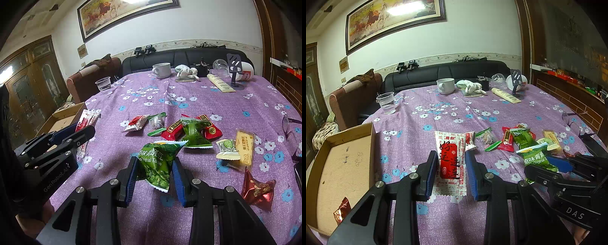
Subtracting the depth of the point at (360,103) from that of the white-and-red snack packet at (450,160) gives -97.6 cm.
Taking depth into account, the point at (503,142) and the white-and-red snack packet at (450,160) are 14.8 cm apart.
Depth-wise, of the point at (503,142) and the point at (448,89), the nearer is the point at (503,142).
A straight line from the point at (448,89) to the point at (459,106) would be 16.1 cm long.
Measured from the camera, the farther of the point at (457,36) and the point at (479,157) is the point at (457,36).
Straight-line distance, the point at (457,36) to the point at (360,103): 159.2 cm.
